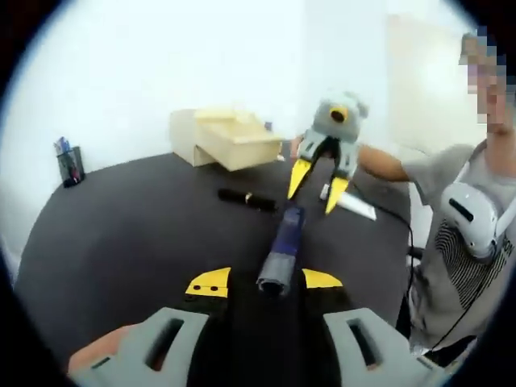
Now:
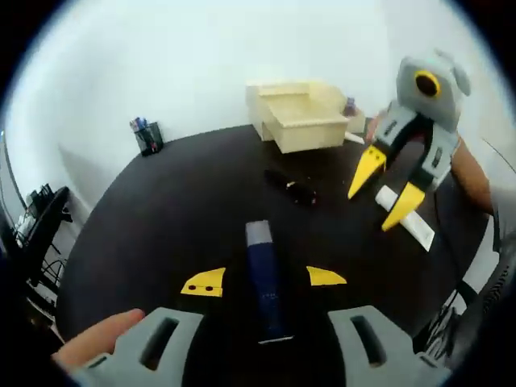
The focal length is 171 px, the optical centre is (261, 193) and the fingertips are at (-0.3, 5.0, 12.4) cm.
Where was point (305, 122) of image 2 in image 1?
[251, 139]
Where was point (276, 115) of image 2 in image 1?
[221, 135]
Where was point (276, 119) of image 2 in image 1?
[223, 138]
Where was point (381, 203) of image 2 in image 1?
[324, 196]
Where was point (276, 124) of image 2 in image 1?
[222, 143]
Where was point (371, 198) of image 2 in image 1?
[313, 196]
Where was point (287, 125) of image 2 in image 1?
[237, 142]
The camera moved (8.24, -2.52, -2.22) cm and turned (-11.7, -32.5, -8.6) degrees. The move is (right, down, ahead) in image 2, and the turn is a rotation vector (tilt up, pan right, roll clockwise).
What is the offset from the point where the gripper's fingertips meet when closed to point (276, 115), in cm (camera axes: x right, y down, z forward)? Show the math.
Same point in image 1: (221, 135)
Lens distortion: small
With the camera's turn undone = (221, 135) rotated by (11.7, 32.5, 8.6) degrees = (336, 89)
Parallax in x = 336 - 276 = 60 px
Pixels from centre = 336 - 261 = 75 px
Depth = (focal length * move right - pixels from centre * move ahead) / parallax = (171 * 8.24 - 75 * (-2.22)) / 60 = (1409.04 - (-166.5)) / 60 = 1575.54 / 60 = 26.3 cm
Right of the camera ~ 2.5 cm
Down from the camera ~ -13.0 cm
Offset = (right, down, depth) - fingertips = (2.5, -13.0, 26.3) - (-0.3, 5.0, 12.4) = (2.8, -18.0, 13.9) cm
Would closing now pinch that exact spot? no
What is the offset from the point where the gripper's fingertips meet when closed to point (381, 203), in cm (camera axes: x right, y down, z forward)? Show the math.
Same point in image 1: (324, 196)
Lens distortion: too large to triangulate
Depth by eye ~ 19.5 cm
Right of the camera ~ 16.9 cm
Down from the camera ~ 1.4 cm
Offset = (right, down, depth) - fingertips = (16.9, 1.4, 19.5) - (-0.3, 5.0, 12.4) = (17.2, -3.6, 7.1) cm
Would closing now pinch that exact spot? no
